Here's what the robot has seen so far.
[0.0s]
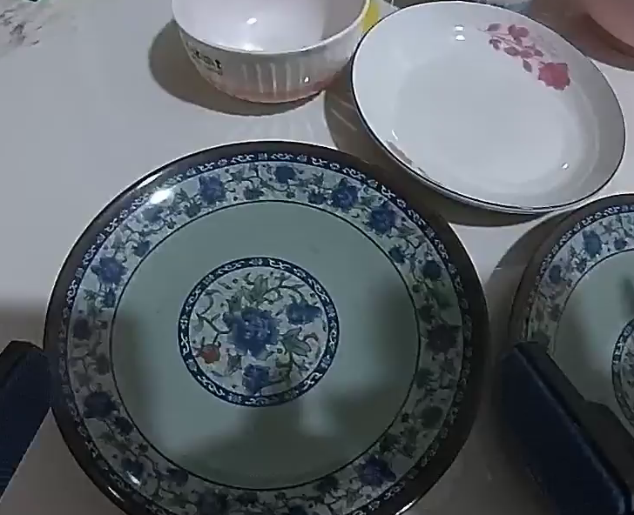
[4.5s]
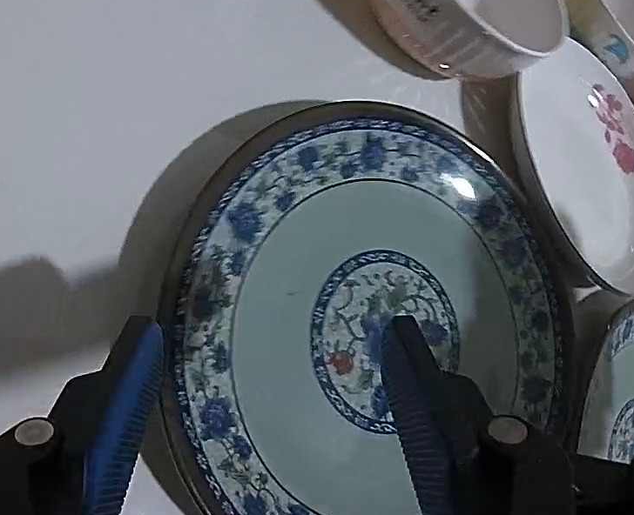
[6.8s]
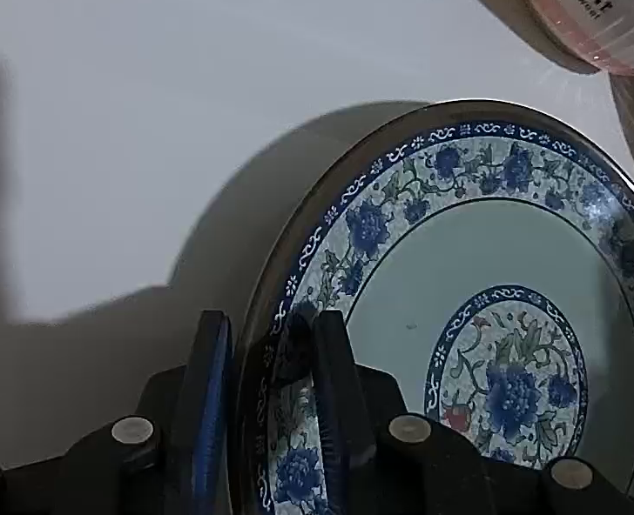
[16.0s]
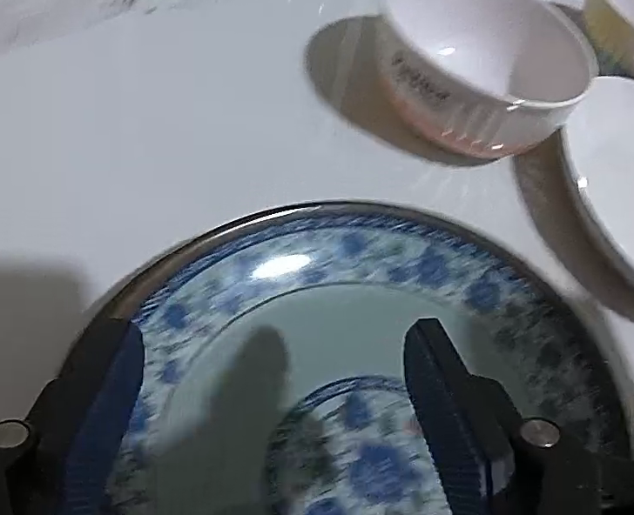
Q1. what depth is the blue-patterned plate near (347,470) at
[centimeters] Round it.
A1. 17 centimetres.

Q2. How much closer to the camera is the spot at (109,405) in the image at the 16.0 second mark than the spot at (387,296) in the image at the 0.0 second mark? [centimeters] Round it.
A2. 16 centimetres.

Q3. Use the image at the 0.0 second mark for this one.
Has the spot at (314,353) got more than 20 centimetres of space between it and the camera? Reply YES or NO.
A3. YES.

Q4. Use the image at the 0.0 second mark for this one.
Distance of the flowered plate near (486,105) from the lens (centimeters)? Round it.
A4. 32 centimetres.

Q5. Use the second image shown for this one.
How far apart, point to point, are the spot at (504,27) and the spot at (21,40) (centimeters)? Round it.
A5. 25 centimetres.

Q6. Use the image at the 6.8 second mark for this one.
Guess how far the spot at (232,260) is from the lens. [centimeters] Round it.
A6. 15 centimetres.

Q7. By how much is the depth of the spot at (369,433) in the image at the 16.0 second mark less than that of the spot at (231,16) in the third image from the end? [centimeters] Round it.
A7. 3 centimetres.

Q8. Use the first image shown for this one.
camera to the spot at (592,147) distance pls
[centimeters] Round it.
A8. 29 centimetres.

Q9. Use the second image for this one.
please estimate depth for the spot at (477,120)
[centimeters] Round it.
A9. 28 centimetres.

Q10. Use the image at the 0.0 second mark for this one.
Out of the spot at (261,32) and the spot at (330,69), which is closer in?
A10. The spot at (330,69).

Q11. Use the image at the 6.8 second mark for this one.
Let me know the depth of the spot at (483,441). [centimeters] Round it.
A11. 16 centimetres.

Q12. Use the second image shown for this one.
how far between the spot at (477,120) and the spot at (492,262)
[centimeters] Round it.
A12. 8 centimetres.

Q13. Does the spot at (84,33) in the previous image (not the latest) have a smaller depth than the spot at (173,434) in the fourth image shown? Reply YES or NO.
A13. YES.

